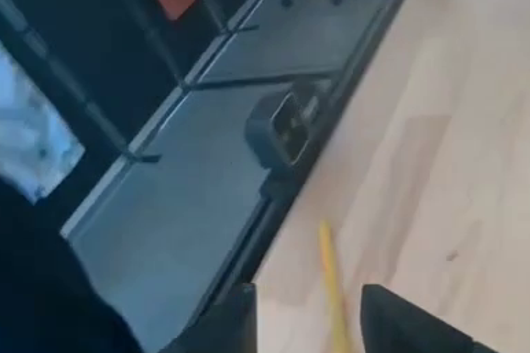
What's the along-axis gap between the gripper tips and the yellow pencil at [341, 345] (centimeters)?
10.9 centimeters more.

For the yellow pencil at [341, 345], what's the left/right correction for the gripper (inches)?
Best guess: 1.0 inches to the right.

